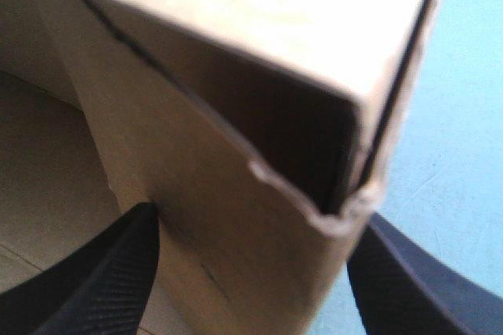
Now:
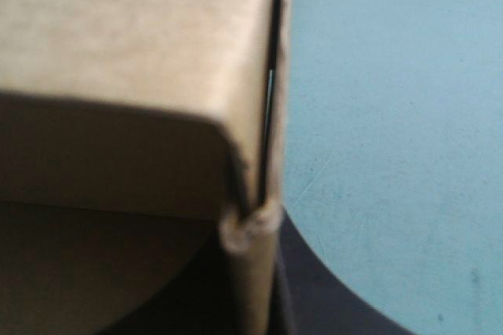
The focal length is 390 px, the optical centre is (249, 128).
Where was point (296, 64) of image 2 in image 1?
[426, 56]
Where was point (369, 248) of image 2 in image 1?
[490, 254]
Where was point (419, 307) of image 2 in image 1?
out of view
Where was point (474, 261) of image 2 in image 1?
out of view
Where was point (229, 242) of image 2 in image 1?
on the gripper
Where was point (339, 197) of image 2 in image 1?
[462, 198]
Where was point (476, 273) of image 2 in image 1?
out of view
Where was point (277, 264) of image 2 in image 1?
on the gripper
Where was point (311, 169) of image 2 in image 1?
[433, 164]
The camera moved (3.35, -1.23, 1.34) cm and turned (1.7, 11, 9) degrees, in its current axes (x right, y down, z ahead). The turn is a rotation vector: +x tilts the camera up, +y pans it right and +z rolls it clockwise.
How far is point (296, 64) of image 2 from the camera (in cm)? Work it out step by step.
In image 1: (426, 56)
Lens distortion: small
With the camera's turn undone = (426, 56) rotated by (-1.7, -11, -9) degrees = (330, 53)
Disparity in x = 330 − 296 = 34 px
Pixels from centre = 330 − 249 = 81 px
Depth = (focal length × move right − pixels from centre × move ahead) ÷ disparity = (390 × 3.35 − 81 × 1.34) ÷ 34 = (1306.5 − 108.54) ÷ 34 = 1197.96 ÷ 34 = 35.2 cm
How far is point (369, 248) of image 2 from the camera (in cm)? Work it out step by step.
In image 1: (490, 254)
Lens distortion: small
With the camera's turn undone = (490, 254) rotated by (-1.7, -11, -9) degrees = (414, 224)
Disparity in x = 414 − 369 = 45 px
Pixels from centre = 414 − 249 = 165 px
Depth = (focal length × move right − pixels from centre × move ahead) ÷ disparity = (390 × 3.35 − 165 × 1.34) ÷ 45 = (1306.5 − 221.1) ÷ 45 = 1085.4 ÷ 45 = 24.1 cm
